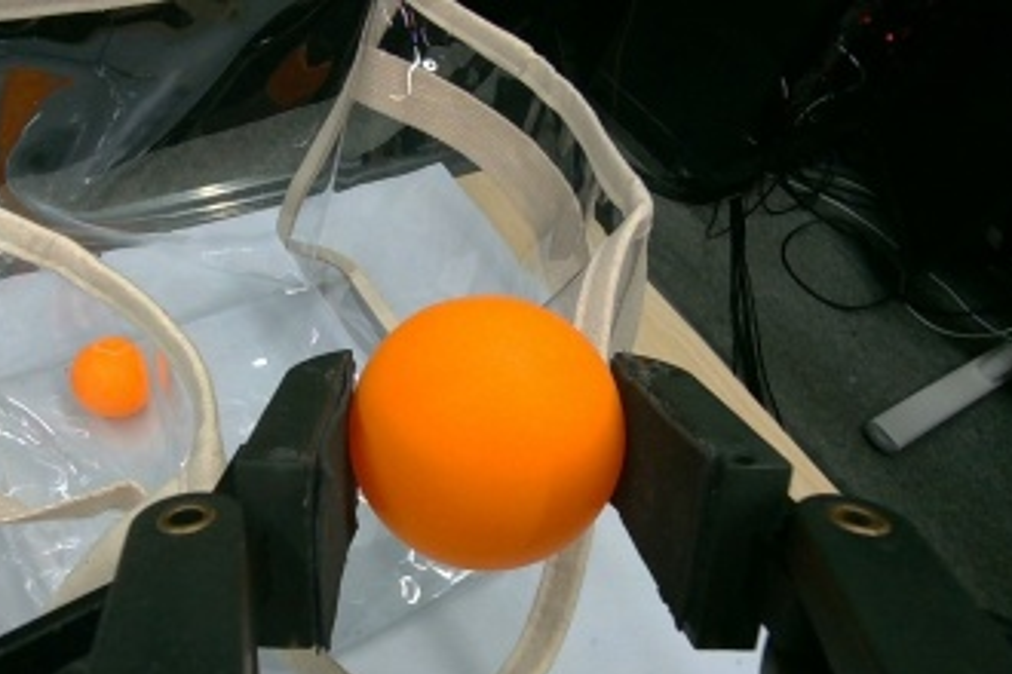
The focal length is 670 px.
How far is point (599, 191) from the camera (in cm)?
21.0
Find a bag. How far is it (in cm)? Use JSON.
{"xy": [29, 225], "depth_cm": 16.9}
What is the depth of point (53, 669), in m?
0.065
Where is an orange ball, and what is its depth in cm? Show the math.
Location: (105, 375)
Opposite edges: (110, 338), (110, 418)
Size in pixels = 418 - 338 = 80 px
Real size ≈ 3.9 cm
Depth = focal length * real size / size in pixels = 670 * 3.9 / 80 = 32.7 cm
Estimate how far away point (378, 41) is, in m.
0.293
